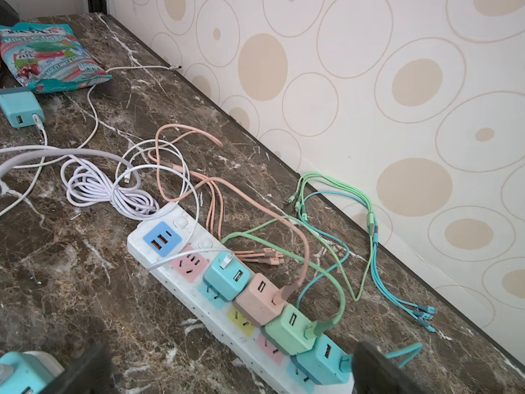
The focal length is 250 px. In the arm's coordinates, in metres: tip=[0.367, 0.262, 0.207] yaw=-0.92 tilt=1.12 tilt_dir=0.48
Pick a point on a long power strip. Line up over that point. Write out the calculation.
Long power strip: pixel (147, 250)
Where the gripper would land: (167, 388)
Offset right in the image ≈ -0.043 m
Offset up in the image ≈ 0.121 m
Image right, in the arm's axes = (cos(yaw), sin(yaw)) = (cos(-0.92), sin(-0.92)) = (0.606, -0.796)
Image up, in the arm's axes = (-sin(yaw), cos(yaw)) = (0.796, 0.606)
Move = offset right · image right + offset up · image up = -0.043 · (0.606, -0.796) + 0.121 · (0.796, 0.606) = (0.070, 0.108) m
Goal = tip + move = (0.367, 0.262) + (0.070, 0.108) = (0.437, 0.370) m
Distance to move = √(0.070² + 0.108²) = 0.129 m
Lined up before moving (within 0.02 m)? 0.129 ≥ 0.02, so no
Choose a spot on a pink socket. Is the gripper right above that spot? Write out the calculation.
Pink socket: pixel (188, 265)
Where the gripper would land: (167, 388)
Offset right in the image ≈ 0.005 m
Offset up in the image ≈ 0.111 m
Image right, in the arm's axes = (cos(yaw), sin(yaw)) = (cos(-0.92), sin(-0.92)) = (0.606, -0.796)
Image up, in the arm's axes = (-sin(yaw), cos(yaw)) = (0.796, 0.606)
Move = offset right · image right + offset up · image up = 0.005 · (0.606, -0.796) + 0.111 · (0.796, 0.606) = (0.091, 0.063) m
Goal = tip + move = (0.367, 0.262) + (0.091, 0.063) = (0.458, 0.325) m
Distance to move = √(0.091² + 0.063²) = 0.111 m
Lined up (within 0.02 m)? 0.111 ≥ 0.02, so no
